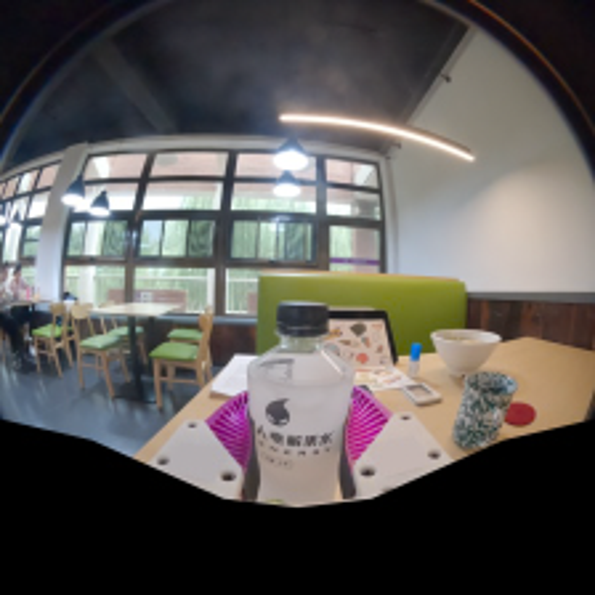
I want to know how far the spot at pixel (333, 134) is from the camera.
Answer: Approximately 110.2 inches.
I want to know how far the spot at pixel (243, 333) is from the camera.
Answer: Approximately 89.0 inches.
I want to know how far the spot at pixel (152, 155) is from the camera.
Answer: Approximately 95.4 inches.
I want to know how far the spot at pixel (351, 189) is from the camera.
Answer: Approximately 124.4 inches.
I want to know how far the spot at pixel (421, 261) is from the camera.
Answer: Approximately 91.4 inches.
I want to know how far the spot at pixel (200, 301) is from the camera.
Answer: Approximately 115.6 inches.
